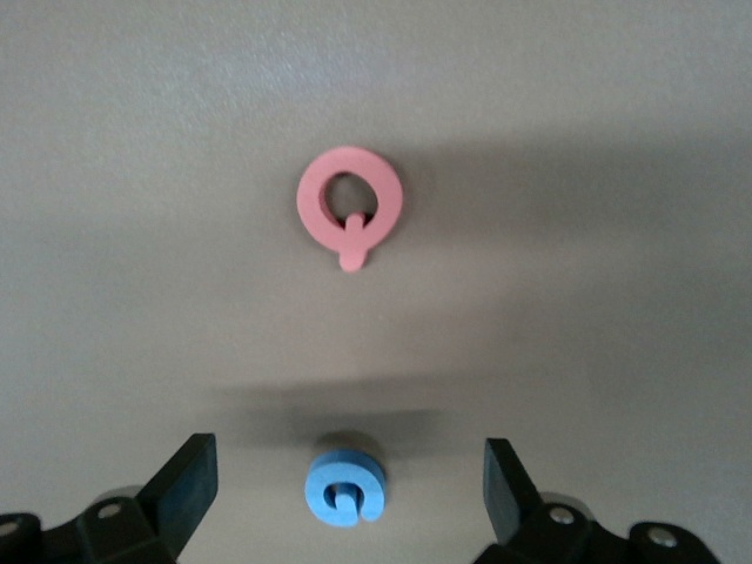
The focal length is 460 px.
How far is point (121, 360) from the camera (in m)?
0.175
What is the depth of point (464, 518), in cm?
18.7
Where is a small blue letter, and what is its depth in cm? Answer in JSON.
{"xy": [346, 491], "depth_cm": 18.1}
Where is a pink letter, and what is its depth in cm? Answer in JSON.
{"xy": [350, 217], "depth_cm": 14.5}
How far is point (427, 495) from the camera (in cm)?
18.5
